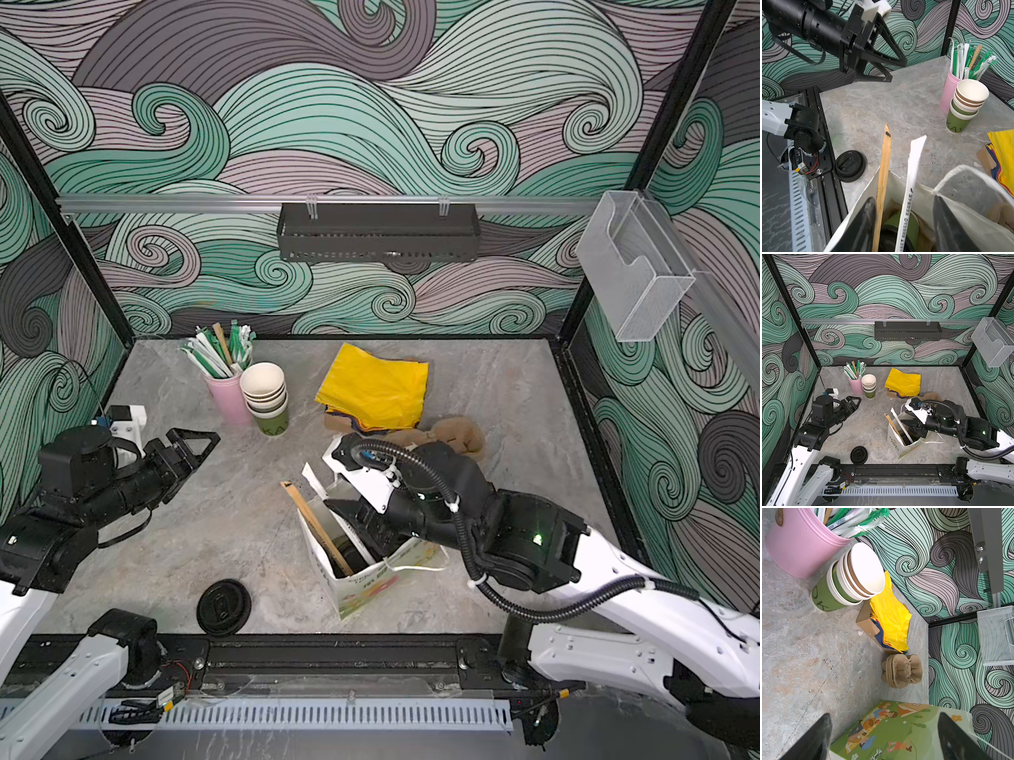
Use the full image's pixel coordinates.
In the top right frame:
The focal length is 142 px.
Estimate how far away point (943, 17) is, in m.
0.728
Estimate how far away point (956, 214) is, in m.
0.168
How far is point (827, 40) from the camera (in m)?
0.216
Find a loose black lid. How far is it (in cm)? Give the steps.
Location: (849, 166)
Edges: (835, 162), (864, 170)
Apparent span = sqrt((864 - 835)^2 + (170 - 162)^2) = 30 px
Physical span ≈ 8.8 cm
Depth = focal length * physical span / apparent span = 142 * 8.8 / 30 = 41.7 cm
